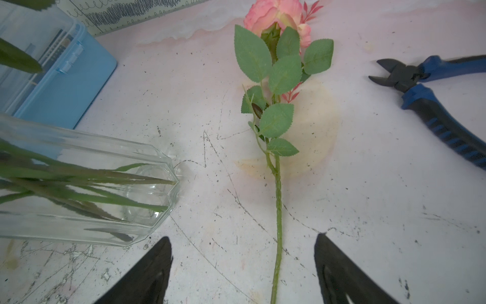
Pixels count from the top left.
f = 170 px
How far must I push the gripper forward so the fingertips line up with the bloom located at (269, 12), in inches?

~5.9 in

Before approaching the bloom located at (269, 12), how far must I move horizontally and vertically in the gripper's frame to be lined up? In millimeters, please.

right: 27 mm, up: 126 mm

